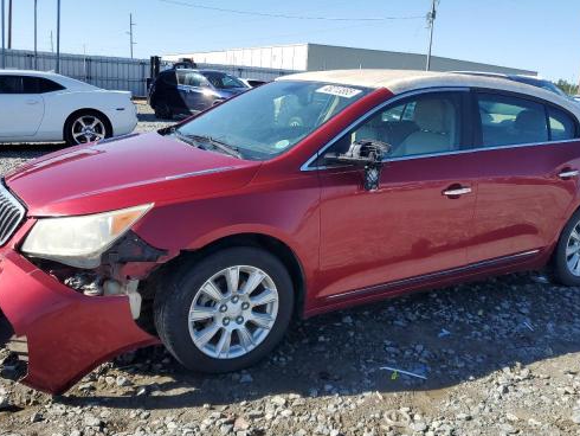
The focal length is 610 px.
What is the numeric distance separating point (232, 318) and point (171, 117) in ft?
53.5

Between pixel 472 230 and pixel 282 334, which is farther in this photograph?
pixel 472 230

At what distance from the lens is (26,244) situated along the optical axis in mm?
3049

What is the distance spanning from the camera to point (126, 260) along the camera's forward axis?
295 cm

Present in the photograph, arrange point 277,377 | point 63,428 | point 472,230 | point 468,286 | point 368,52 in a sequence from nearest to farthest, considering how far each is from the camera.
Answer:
point 63,428 < point 277,377 < point 472,230 < point 468,286 < point 368,52

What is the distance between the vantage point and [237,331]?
333 centimetres

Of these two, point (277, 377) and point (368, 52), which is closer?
point (277, 377)

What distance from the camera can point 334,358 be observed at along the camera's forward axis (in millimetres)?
3592

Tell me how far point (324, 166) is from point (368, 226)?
0.46 meters

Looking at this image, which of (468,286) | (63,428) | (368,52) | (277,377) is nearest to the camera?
(63,428)

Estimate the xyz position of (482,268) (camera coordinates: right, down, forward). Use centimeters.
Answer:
(136, 36, 424)

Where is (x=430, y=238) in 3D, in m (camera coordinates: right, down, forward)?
(0.91, 0.13, 3.89)

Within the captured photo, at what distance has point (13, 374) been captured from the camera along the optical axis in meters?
3.24

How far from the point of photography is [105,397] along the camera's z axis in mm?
3100

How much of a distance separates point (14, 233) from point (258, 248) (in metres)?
1.24

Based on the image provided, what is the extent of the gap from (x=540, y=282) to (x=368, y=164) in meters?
2.42

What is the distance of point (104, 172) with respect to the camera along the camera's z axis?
11.1 ft

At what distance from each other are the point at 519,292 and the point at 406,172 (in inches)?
68.9

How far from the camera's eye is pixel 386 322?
4.07m

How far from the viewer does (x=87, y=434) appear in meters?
2.81

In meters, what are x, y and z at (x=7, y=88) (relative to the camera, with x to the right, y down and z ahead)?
(-4.66, -2.14, 10.23)

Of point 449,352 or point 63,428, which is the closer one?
point 63,428

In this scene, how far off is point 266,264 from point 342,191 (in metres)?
0.63
